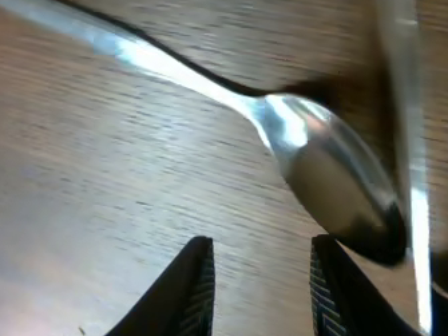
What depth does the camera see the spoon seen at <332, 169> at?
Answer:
3.9 inches
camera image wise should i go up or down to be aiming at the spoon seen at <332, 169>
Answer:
Up
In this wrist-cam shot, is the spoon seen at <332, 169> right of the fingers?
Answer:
Yes
